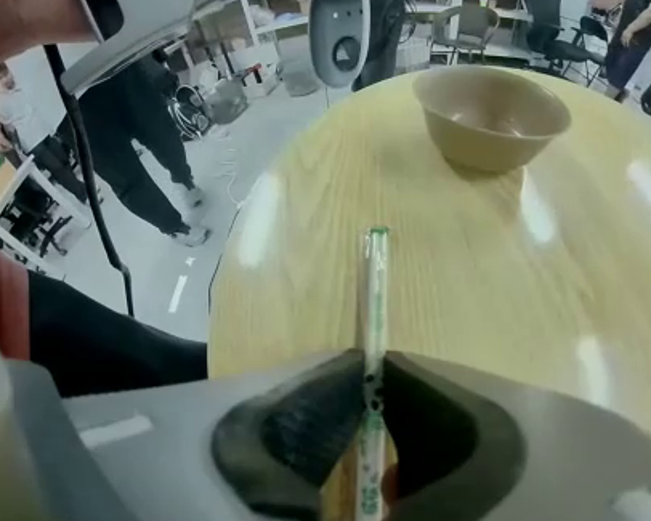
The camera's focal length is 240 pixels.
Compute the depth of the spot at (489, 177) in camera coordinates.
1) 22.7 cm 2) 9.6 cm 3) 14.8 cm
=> 3
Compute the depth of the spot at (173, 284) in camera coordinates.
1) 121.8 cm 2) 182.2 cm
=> 1
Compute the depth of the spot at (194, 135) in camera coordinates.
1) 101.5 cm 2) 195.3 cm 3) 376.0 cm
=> 2
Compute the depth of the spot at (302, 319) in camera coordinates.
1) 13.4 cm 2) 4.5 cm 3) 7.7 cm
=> 1
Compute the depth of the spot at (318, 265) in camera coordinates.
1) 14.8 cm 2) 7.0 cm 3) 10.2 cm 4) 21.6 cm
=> 1
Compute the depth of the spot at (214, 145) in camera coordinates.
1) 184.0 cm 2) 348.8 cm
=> 1
